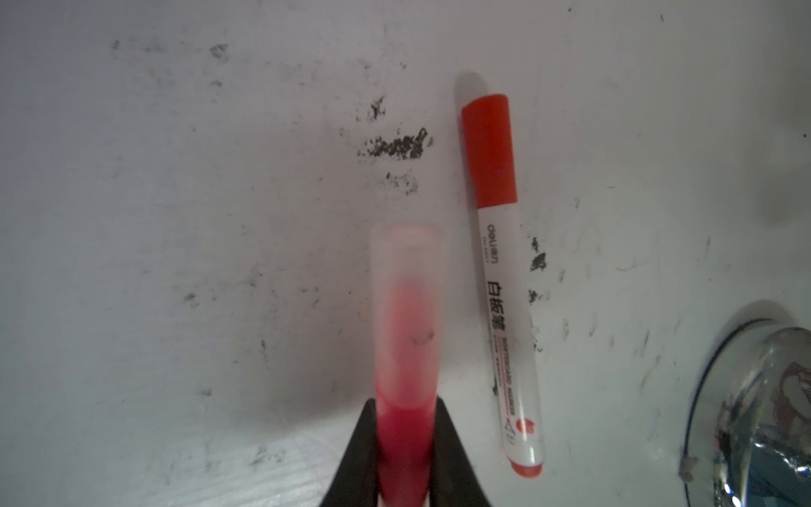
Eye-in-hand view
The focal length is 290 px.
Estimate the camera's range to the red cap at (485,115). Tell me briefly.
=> Maybe 10.6 centimetres.
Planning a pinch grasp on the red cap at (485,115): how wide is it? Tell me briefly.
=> Maybe 1.7 centimetres.
